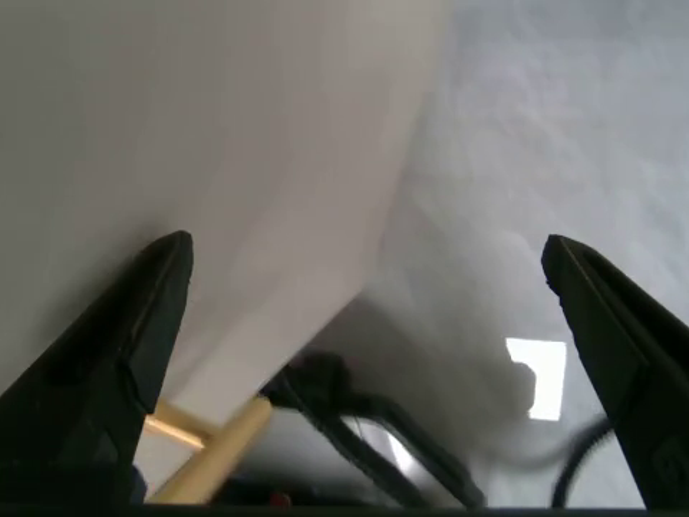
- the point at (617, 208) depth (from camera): 0.659 m
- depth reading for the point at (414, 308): 0.730 m
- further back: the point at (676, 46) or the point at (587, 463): the point at (587, 463)
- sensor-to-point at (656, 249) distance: 0.658 m
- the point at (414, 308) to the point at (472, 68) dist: 0.361 m
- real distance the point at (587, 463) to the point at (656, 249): 0.341 m
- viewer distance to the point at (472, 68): 0.670 m
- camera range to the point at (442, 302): 0.720 m
